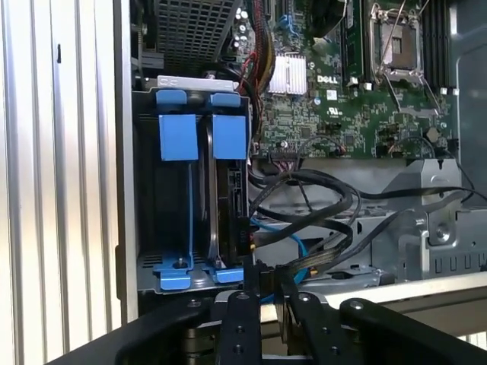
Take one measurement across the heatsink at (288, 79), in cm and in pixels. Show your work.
Actual size: about 4.4 cm
Edge pixels: (287, 93), (290, 54)
Size in the image = sqrt((290 - 287)^2 + (93 - 54)^2) = 39 px
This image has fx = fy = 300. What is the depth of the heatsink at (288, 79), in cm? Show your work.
Depth = focal length * actual size / size in the image = 300 * 4.4 / 39 = 33.8 cm
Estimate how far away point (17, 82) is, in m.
0.287
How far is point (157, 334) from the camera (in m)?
0.089
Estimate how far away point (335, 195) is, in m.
0.359
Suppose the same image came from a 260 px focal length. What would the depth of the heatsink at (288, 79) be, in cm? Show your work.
Depth = focal length * actual size / size in the image = 260 * 4.4 / 39 = 29.3 cm
